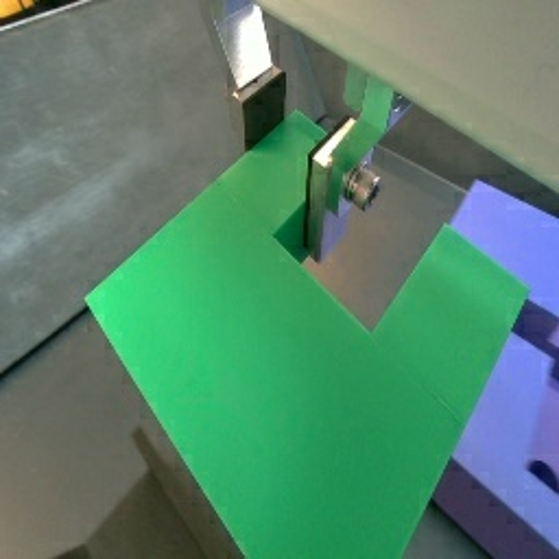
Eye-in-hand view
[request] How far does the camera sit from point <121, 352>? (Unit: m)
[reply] About 0.102 meters.
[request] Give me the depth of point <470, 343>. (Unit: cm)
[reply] About 9.8 centimeters.
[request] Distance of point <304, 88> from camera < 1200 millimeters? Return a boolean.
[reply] True
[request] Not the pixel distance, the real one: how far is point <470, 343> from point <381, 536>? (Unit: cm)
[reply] About 4.8 centimeters.
